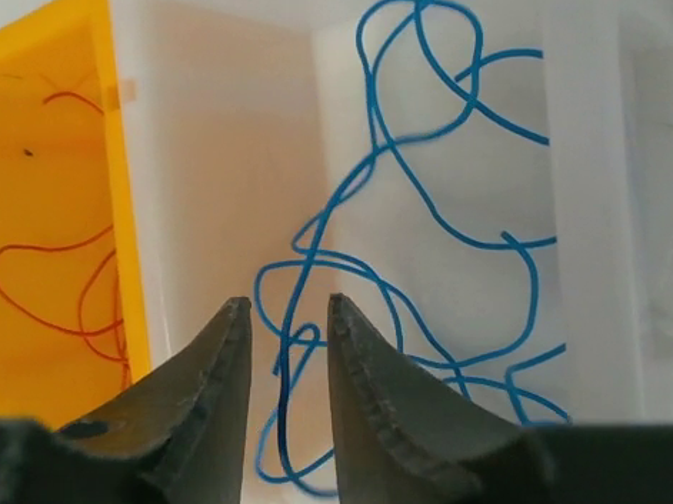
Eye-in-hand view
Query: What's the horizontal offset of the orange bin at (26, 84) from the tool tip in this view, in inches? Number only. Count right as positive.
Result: -4.0
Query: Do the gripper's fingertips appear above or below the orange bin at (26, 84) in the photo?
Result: below
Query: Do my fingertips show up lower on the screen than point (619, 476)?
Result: no
